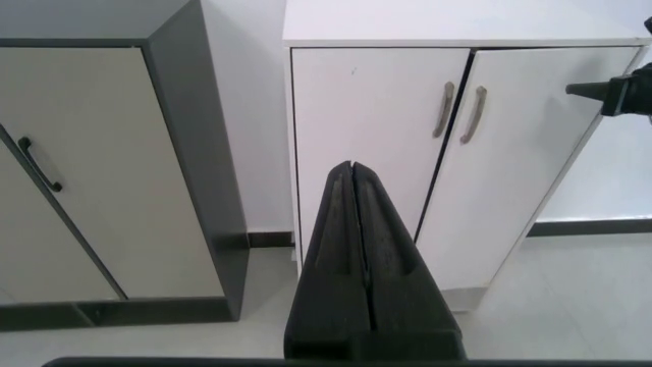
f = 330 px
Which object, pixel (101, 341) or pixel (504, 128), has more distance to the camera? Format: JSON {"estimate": "pixel (101, 341)"}
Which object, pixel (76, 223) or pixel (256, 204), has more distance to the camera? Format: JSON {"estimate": "pixel (256, 204)"}
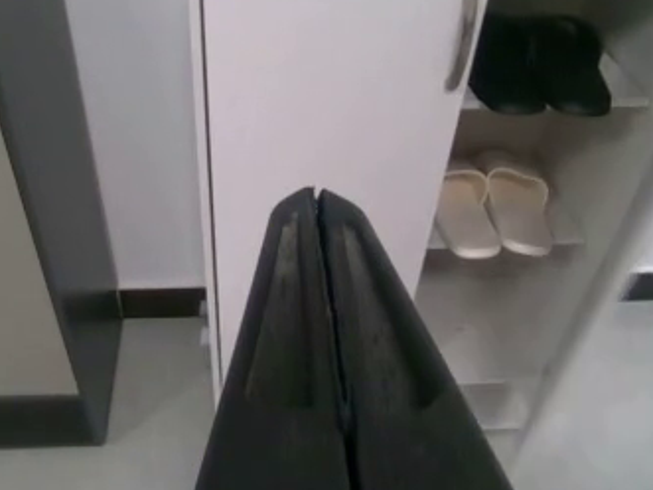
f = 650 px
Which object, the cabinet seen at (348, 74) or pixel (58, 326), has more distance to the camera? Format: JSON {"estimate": "pixel (58, 326)"}
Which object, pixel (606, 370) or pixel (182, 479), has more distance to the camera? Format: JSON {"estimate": "pixel (606, 370)"}
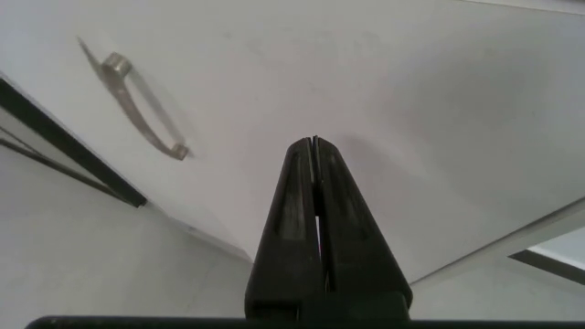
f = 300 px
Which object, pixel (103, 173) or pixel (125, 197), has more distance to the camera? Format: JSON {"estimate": "pixel (125, 197)"}
